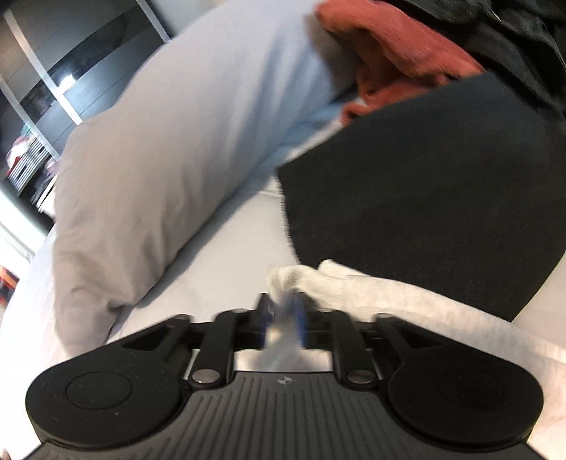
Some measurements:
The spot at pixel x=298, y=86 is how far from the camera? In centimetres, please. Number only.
28
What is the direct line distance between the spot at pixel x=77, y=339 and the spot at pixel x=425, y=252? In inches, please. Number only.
14
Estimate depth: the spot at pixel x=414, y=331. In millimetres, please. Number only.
81
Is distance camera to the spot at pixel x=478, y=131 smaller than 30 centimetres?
yes
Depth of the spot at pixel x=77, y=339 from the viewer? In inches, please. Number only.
9
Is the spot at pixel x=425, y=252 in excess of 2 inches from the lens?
yes
